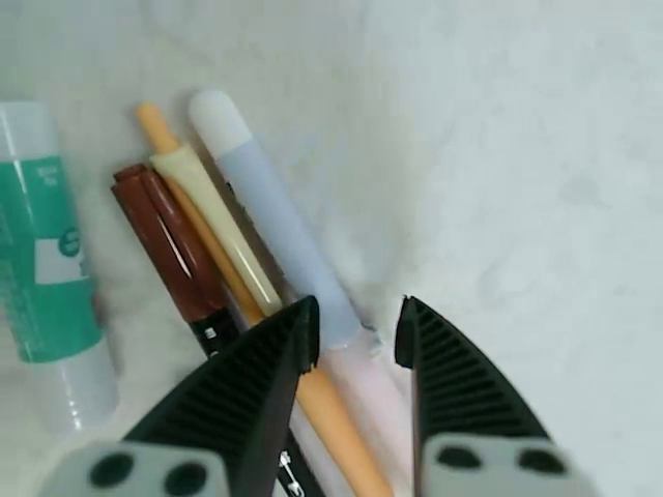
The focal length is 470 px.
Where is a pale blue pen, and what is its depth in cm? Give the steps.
Position in the image: (264, 212)
Edge pixels: (202, 91), (348, 344)
Size in the image = √((348 − 202)² + (344 − 91)²) = 292 px
True size ≈ 7.8 cm
Depth = focal length × true size ÷ size in the image = 470 × 7.8 ÷ 292 = 12.6 cm
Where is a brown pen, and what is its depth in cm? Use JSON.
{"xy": [171, 250], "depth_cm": 12.0}
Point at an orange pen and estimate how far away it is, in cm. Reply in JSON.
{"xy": [212, 243], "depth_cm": 12.2}
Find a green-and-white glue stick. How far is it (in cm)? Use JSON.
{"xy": [47, 281], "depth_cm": 11.3}
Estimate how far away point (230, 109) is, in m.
0.12
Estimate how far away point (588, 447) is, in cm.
15.0
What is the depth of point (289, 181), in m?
0.12
